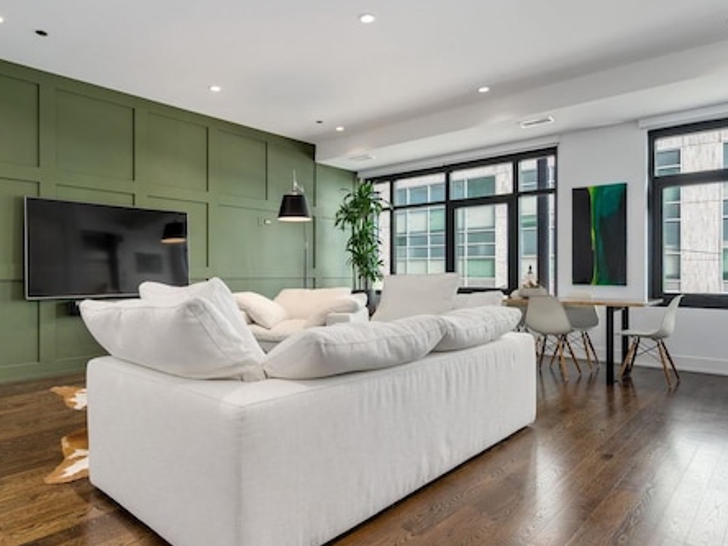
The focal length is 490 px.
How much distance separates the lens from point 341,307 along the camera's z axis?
4340 millimetres

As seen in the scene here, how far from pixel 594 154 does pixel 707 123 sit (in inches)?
40.2

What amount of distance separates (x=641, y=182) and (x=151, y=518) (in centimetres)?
580

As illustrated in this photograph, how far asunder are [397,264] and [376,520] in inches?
243

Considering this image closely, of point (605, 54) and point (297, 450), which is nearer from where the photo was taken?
point (297, 450)

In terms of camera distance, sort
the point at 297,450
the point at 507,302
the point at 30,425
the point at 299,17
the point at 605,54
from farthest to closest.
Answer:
the point at 507,302, the point at 605,54, the point at 299,17, the point at 30,425, the point at 297,450

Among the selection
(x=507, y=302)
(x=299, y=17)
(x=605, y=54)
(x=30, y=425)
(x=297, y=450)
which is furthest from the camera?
(x=507, y=302)

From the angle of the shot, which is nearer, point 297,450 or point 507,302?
point 297,450

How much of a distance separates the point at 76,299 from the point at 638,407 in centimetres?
493

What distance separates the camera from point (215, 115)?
228 inches

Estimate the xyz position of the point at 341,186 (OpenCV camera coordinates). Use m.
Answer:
(-0.40, -1.39, 7.85)

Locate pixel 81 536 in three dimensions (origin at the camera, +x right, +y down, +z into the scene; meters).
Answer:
(-1.05, 0.98, 1.68)

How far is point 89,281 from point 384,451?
3925mm

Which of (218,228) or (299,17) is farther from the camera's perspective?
(218,228)

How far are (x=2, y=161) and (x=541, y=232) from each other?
6055mm

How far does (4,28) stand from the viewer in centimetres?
351

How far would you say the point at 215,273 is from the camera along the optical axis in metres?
5.89

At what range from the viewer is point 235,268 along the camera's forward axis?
6.14m

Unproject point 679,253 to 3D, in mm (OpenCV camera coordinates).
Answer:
(3333, -204, 5631)

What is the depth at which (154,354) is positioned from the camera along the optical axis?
1.69 m

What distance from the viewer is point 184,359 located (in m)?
1.60

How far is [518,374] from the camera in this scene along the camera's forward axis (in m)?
2.99

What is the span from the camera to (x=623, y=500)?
2.22 meters
